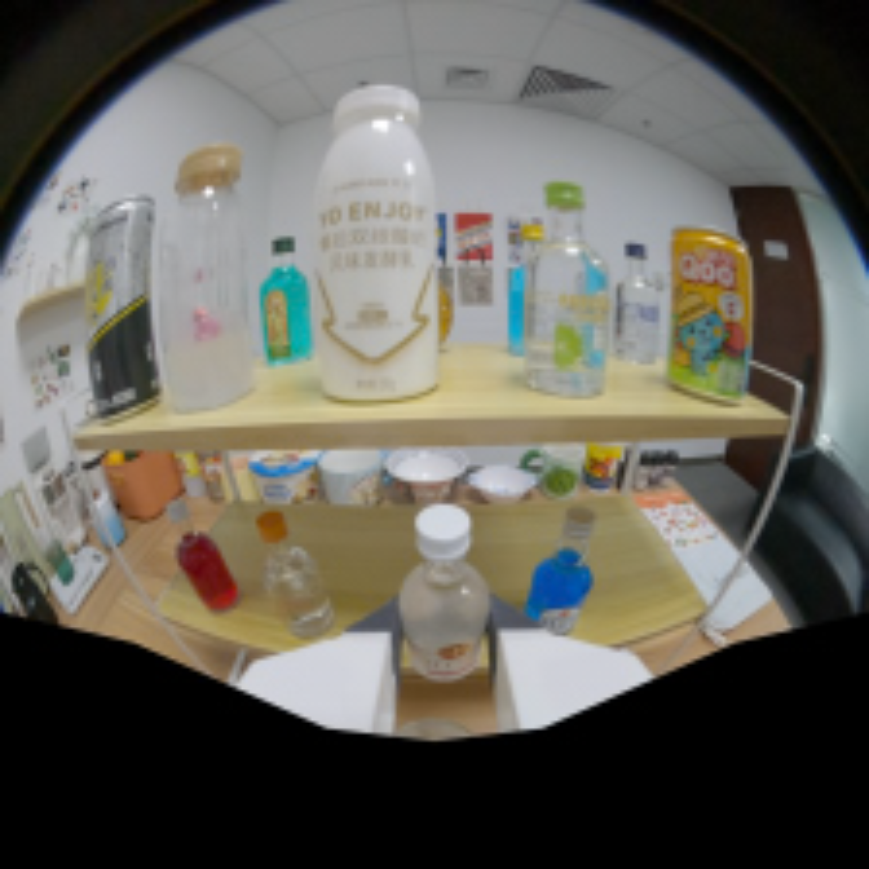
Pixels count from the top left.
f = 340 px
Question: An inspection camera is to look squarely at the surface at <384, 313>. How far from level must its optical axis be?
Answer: 0 degrees

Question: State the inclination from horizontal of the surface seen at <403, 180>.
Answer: 84 degrees

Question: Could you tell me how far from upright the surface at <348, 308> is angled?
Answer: 1 degree

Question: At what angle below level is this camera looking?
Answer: 23 degrees

